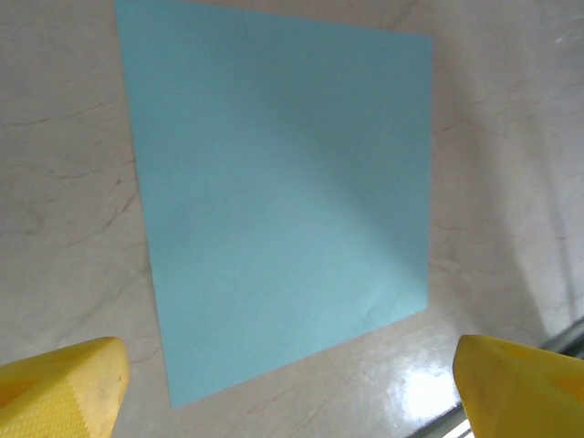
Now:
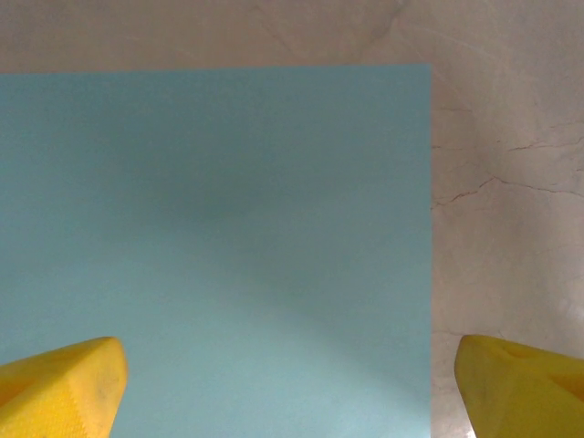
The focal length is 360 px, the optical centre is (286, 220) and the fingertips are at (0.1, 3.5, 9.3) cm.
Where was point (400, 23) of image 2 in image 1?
[416, 9]
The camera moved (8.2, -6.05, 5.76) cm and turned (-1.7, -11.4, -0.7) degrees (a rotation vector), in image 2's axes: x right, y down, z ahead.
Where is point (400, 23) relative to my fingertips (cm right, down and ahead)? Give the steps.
In image 1: (416, 9)
Lens distortion: small
Corrected for the turn = (416, 9) rotated by (1.7, 11.4, 0.7) degrees = (511, -26)
Disparity in x = 511 - 400 = 111 px
Pixels from centre = 511 - 286 = 225 px
Depth = (focal length * move right - pixels from centre * move ahead) / disparity = (360 * 8.2 - 225 * 5.76) / 111 = (2952 - 1296) / 111 = 1656 / 111 = 14.9 cm
Right of the camera ≈ 4.8 cm
Down from the camera ≈ -8.3 cm
Offset = (right, down, depth) - fingertips = (4.8, -8.3, 14.9) - (0.1, 3.5, 9.3) = (4.7, -11.8, 5.6) cm
Between the fingers? no
